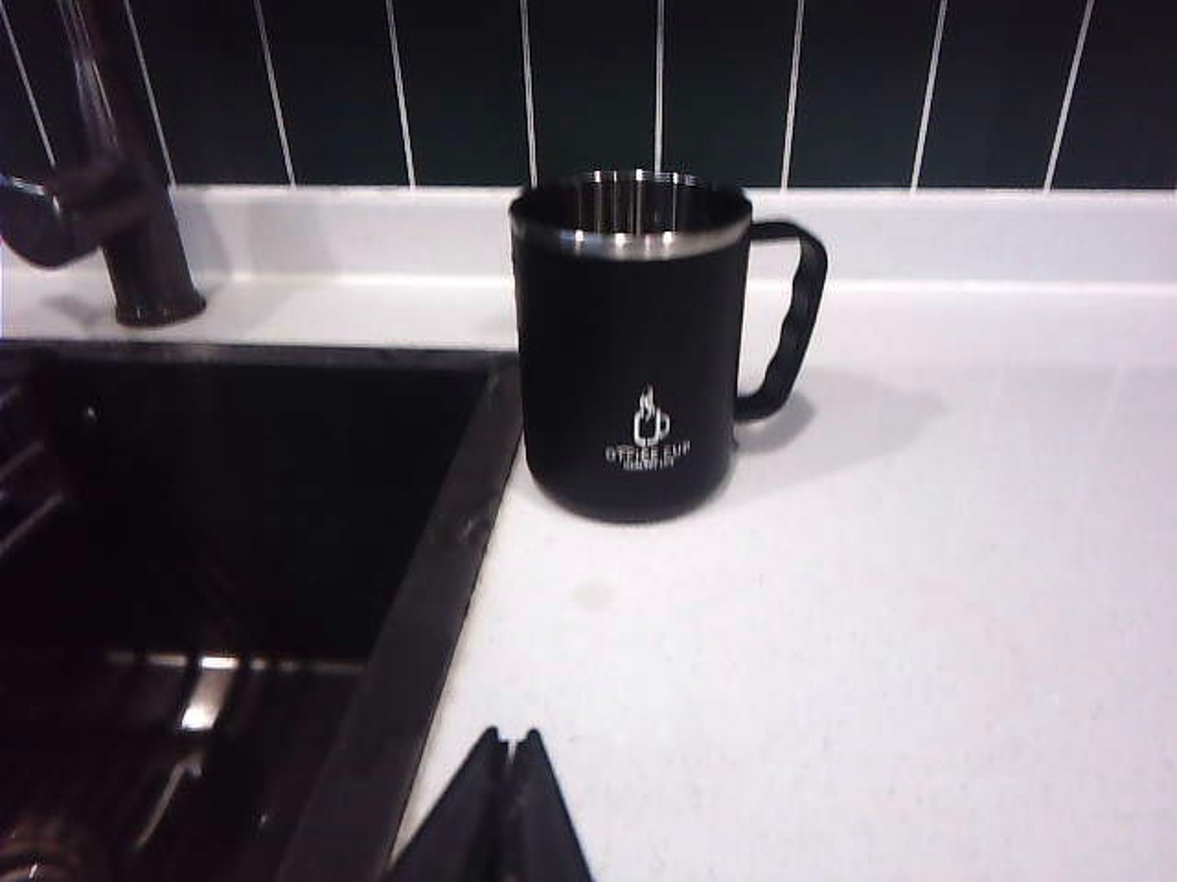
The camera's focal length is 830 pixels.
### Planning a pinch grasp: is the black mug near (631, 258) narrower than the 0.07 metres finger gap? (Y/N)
N

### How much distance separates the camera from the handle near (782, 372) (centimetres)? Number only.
33.5

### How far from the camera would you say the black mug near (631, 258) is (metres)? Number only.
0.259

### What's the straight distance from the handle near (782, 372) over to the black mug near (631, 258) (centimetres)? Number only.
10.3

